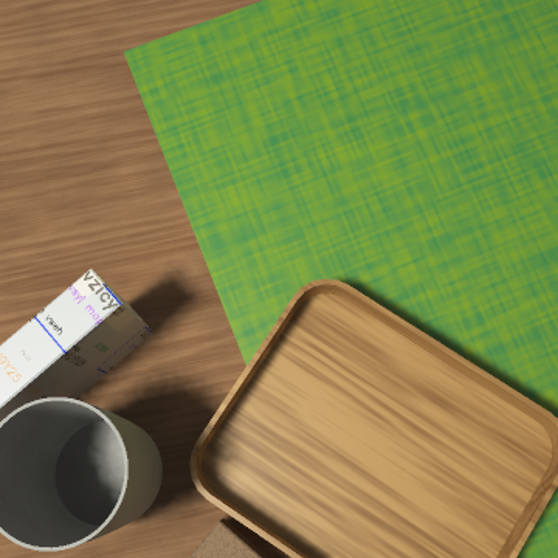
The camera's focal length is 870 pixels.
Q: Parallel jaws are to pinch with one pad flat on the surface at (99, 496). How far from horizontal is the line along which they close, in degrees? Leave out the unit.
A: 90
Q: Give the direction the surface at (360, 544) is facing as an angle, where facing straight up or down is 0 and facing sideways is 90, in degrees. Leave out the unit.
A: 0
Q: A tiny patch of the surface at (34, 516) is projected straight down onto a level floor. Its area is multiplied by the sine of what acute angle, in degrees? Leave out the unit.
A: 1
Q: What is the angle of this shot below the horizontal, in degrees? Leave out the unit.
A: 77
